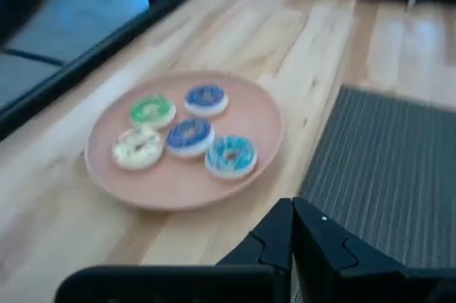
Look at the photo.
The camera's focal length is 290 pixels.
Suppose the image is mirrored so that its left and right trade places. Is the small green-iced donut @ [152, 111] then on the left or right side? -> Right
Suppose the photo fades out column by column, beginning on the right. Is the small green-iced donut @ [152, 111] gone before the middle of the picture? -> No
